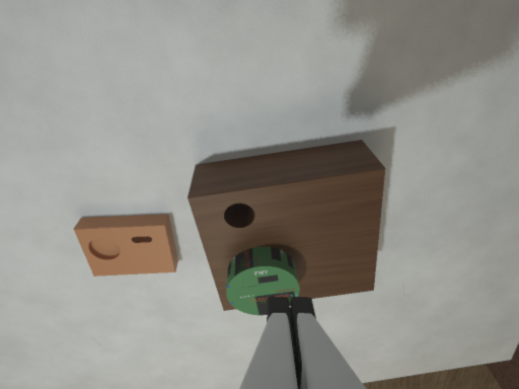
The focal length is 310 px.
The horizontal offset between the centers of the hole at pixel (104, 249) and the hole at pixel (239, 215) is 11 cm.
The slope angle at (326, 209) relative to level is 0°.
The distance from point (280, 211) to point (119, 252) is 14 cm.
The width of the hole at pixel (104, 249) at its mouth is 2 cm.
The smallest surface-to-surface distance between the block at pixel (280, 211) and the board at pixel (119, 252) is 3 cm.
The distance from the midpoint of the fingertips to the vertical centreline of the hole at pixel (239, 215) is 3 cm.
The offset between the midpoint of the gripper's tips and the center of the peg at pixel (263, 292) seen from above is 7 cm.
